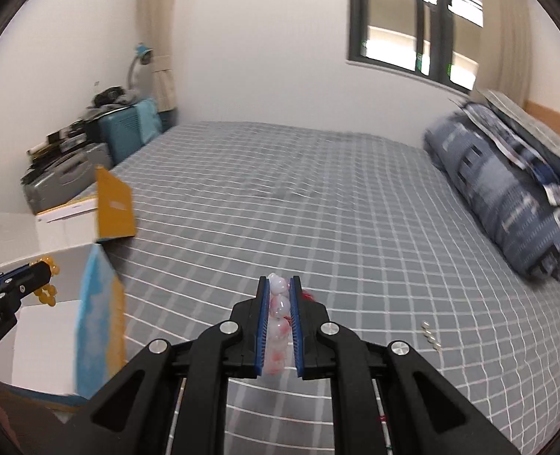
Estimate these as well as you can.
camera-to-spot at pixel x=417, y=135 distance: 0.959 metres.
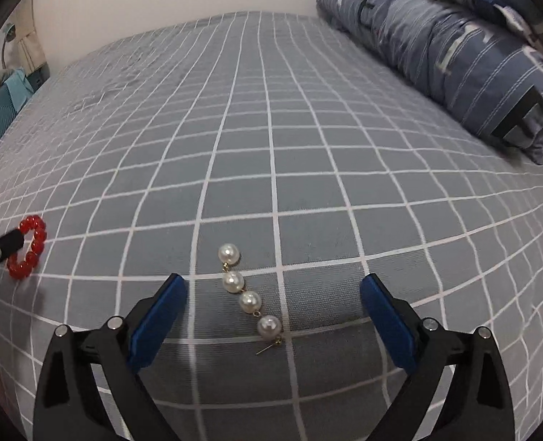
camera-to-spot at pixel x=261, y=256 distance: 0.124 metres.
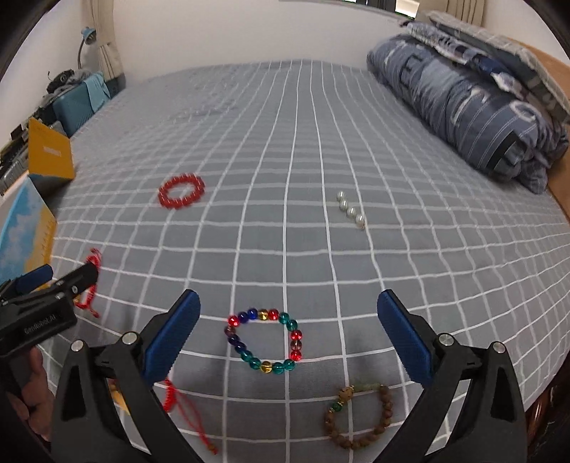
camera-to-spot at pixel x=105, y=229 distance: 0.234 metres.
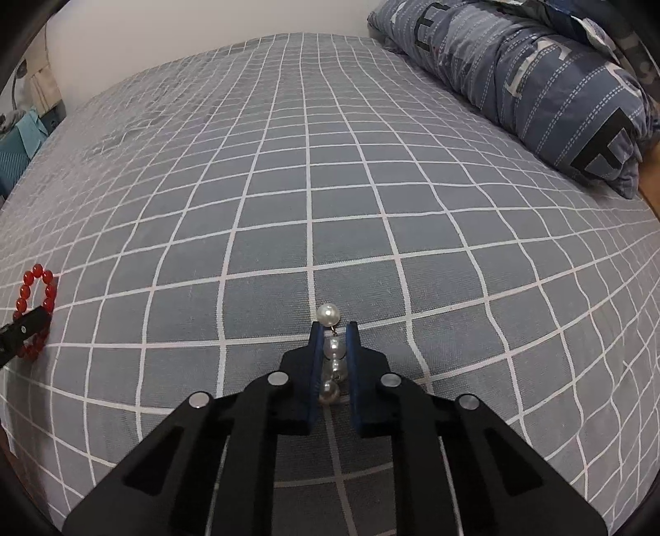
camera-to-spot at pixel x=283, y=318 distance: 0.121 metres.
